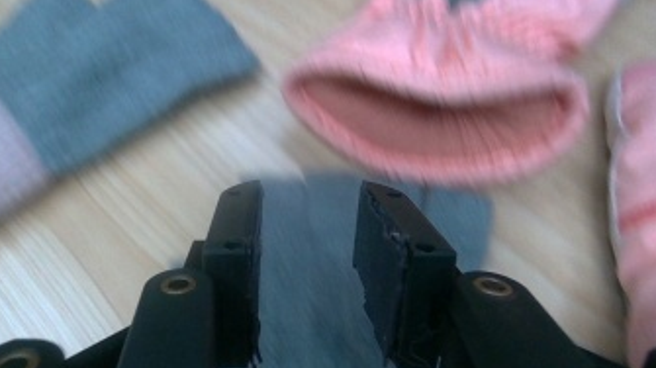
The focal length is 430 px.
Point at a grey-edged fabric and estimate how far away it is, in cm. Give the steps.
Location: (157, 47)
Endpoints: (23, 129), (215, 10)
Span in the image = sqrt((215 - 23)^2 + (129 - 10)^2) = 226 px
Real span ≈ 10.1 cm
Distance from the camera = focal length * real span / span in the image = 430 * 10.1 / 226 = 19.2 cm
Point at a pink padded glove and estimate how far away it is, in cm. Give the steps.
Location: (437, 91)
Endpoints: (288, 75), (574, 75)
Span in the image = 574 - 288 = 286 px
Real span ≈ 9.5 cm
Distance from the camera = focal length * real span / span in the image = 430 * 9.5 / 286 = 14.3 cm
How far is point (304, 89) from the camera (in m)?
0.170
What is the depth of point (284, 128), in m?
0.187
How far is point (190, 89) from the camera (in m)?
0.186
